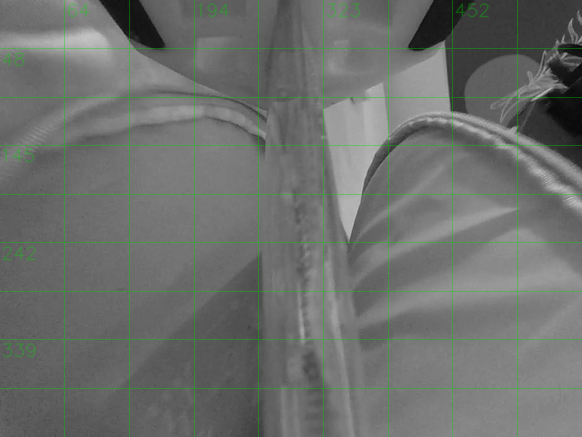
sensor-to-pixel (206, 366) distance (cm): 17.0
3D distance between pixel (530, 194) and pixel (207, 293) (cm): 14.7
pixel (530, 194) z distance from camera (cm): 12.9
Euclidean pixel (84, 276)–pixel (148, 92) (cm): 8.9
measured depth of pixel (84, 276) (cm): 13.5
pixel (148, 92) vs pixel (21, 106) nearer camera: pixel (21, 106)
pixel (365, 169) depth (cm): 63.7
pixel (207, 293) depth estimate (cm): 18.0
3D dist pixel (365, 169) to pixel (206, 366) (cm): 52.2
